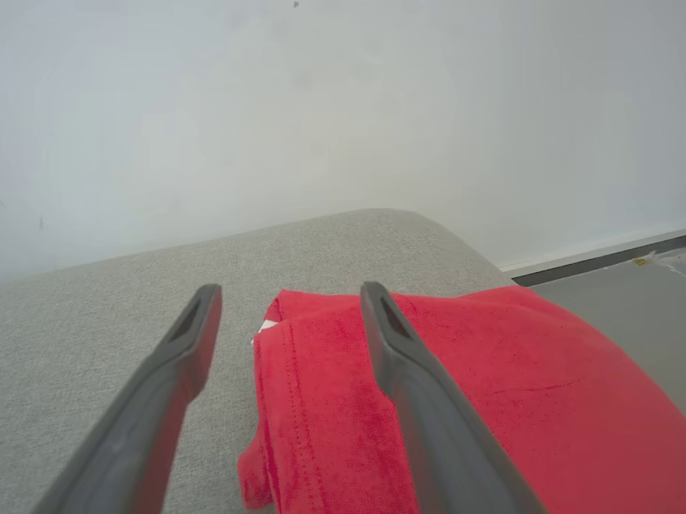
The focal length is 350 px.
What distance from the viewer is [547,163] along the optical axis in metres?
0.590

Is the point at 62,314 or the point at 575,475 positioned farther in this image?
the point at 62,314

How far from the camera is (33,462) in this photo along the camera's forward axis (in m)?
0.154

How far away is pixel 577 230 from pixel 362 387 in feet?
2.263

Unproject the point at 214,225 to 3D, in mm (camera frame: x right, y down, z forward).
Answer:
(-183, -46, 487)

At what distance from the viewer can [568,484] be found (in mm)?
137

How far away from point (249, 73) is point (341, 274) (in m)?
0.274

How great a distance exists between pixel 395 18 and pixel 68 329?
18.25 inches

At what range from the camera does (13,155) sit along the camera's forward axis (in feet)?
1.224

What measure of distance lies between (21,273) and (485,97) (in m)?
0.683

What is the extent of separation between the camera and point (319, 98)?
44.8 cm

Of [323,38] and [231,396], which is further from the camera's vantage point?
[323,38]

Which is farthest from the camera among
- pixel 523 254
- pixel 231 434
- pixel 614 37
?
pixel 523 254

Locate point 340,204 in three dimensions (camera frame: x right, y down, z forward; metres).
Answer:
(-0.005, -0.077, 0.528)

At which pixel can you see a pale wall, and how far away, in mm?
[130, 108], 390 mm

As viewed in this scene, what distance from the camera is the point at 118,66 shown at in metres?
0.369

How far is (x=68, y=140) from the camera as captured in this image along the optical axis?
1.263 ft

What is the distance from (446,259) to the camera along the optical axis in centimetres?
33.3
